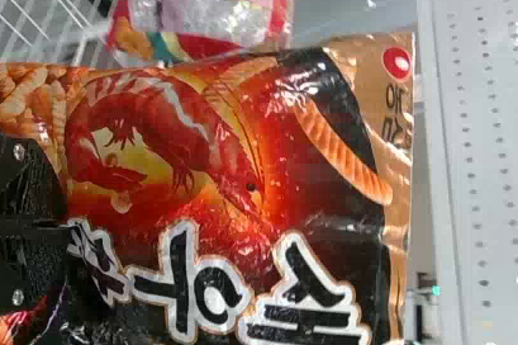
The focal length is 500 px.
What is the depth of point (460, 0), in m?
0.501
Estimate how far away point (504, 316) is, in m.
0.354
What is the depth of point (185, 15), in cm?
58.1
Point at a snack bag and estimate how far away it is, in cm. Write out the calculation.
Position in the image: (183, 12)
Edge pixels: (116, 8), (290, 18)
Span in the image = √((290 − 116)² + (18 − 8)²) = 174 px
Actual span ≈ 20.8 cm
Distance from the camera = focal length × actual span ÷ span in the image = 500 × 20.8 ÷ 174 = 59.8 cm
